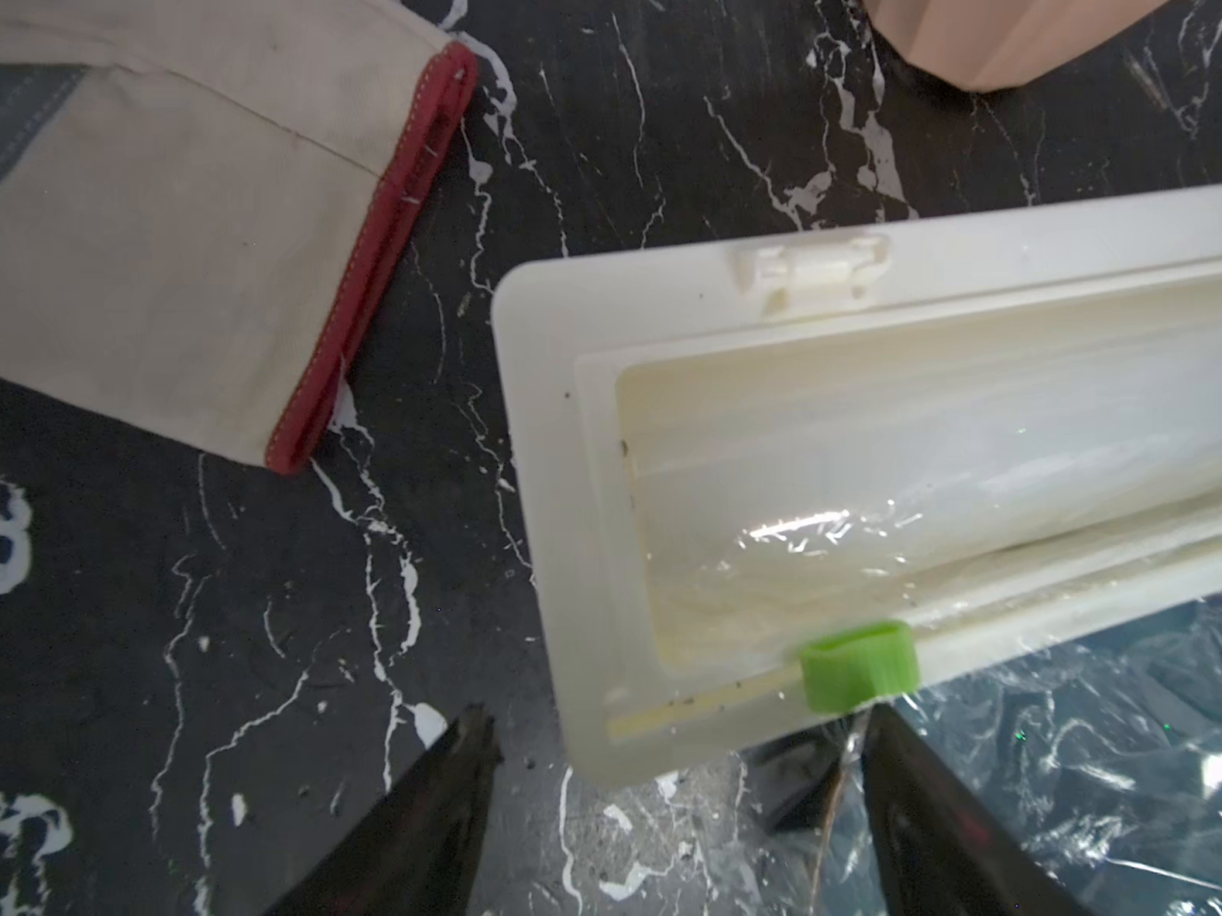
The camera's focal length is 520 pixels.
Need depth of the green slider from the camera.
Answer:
9.9 centimetres
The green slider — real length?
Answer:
2.3 centimetres
